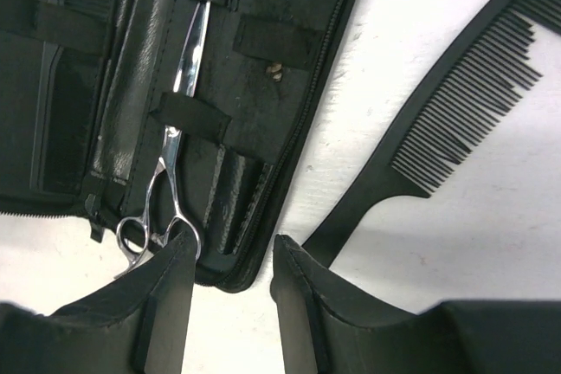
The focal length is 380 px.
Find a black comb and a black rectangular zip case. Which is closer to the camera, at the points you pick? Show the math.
Black comb: at (461, 99), depth ~ 16.2 cm
Black rectangular zip case: at (40, 64), depth ~ 20.4 cm
Depths: 16.2 < 20.4
Closer: black comb
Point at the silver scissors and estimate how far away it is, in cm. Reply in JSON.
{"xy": [188, 68], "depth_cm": 19.7}
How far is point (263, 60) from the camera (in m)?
0.18
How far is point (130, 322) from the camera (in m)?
0.06
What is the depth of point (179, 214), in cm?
21.0
